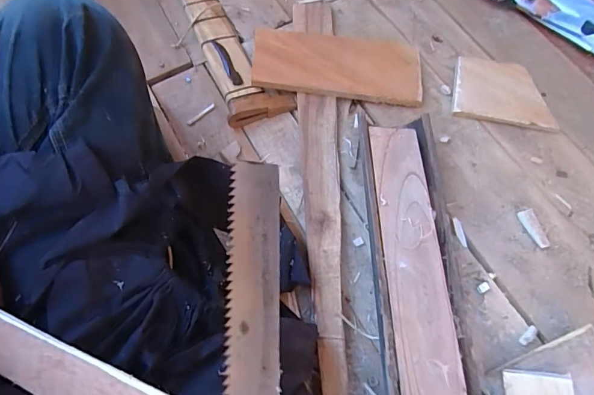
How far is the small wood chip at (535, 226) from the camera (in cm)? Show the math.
Opposite edges: (522, 209), (545, 249)
Actual size ≈ 5.6 cm
Size in pixels = √((545 − 522)² + (249 − 209)²) = 46 px
Focal length ≈ 400 px
Distance from the camera = focal length × actual size / size in pixels = 400 × 5.6 / 46 = 48.7 cm
